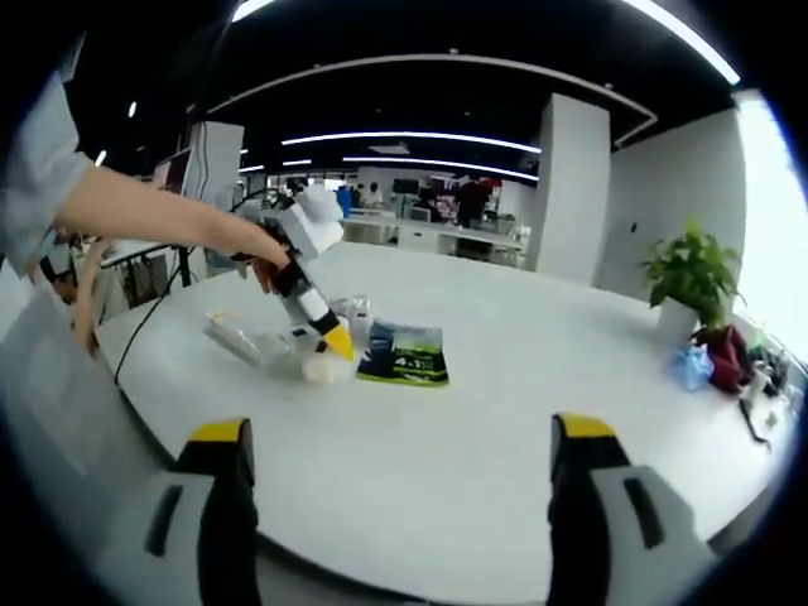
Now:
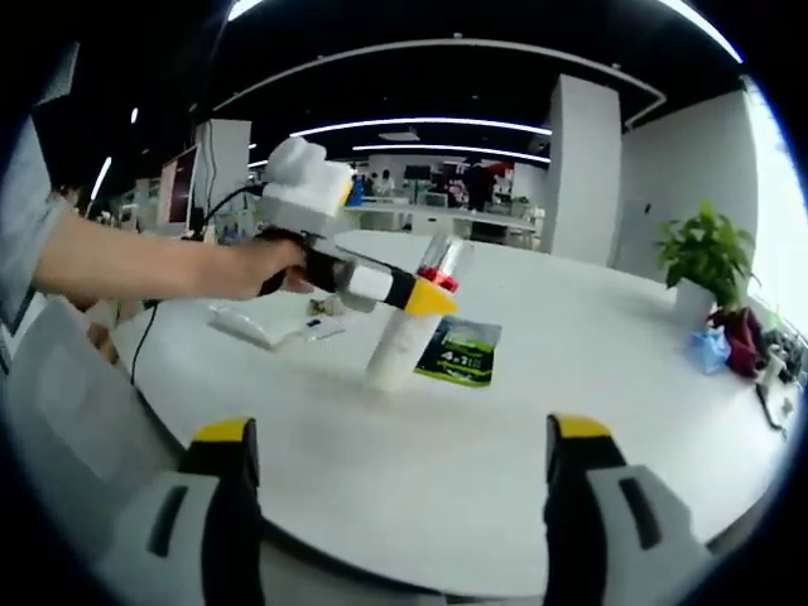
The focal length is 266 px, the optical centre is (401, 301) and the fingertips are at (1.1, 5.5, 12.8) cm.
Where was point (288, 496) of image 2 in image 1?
[274, 498]
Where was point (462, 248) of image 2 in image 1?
[447, 263]
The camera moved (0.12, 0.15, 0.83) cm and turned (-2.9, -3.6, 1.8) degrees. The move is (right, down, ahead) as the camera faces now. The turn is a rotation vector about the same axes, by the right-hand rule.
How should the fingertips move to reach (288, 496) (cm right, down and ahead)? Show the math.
In image 1: (274, 498)
Lens distortion: too large to triangulate
Estimated depth: about 14.9 cm
Right of the camera: about -8.7 cm
Down from the camera: about 15.0 cm
From the fingertips = (right, down, depth) - fingertips = (-8.7, 15.0, 14.9) - (1.1, 5.5, 12.8) = (-9.8, 9.5, 2.1) cm
Between the fingers? no
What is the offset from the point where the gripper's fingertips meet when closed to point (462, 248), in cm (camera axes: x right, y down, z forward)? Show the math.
In image 1: (447, 263)
Lens distortion: small
Without the rotation = (447, 263) rotated by (2.9, 3.6, -1.8) degrees = (463, 247)
Disparity in x = 463 - 462 = 1 px, too small to triangulate
Estimated depth: about 23.9 cm
Right of the camera: about 5.7 cm
Down from the camera: about -5.0 cm
From the fingertips = (right, down, depth) - fingertips = (5.7, -5.0, 23.9) - (1.1, 5.5, 12.8) = (4.6, -10.5, 11.1) cm
Between the fingers? no
